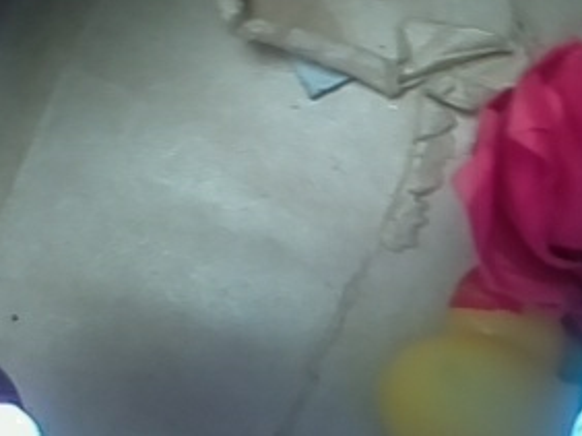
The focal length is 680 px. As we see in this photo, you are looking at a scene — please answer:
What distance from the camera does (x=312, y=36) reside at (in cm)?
11.0

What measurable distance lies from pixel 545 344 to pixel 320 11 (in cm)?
6.5

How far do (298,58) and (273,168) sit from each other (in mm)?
20

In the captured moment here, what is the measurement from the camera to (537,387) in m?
0.095

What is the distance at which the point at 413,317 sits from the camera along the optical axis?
0.370 feet

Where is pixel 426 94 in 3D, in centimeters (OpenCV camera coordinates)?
(2.3, -2.1, 11.3)

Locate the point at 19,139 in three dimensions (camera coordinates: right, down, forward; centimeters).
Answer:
(-5.0, -1.4, 12.3)

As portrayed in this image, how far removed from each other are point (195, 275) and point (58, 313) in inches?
1.00

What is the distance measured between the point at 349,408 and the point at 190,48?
0.222 ft

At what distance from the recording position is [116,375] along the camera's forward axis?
118 mm

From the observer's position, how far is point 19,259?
4.77 inches

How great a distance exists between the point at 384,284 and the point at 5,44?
82 mm

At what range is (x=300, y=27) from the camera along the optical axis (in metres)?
0.114

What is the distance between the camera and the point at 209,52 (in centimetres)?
12.0

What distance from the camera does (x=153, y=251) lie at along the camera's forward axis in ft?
0.389

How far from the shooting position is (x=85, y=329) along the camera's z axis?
0.119 metres

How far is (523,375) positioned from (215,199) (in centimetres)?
5.6

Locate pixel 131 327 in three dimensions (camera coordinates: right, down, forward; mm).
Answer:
(-27, 19, 118)
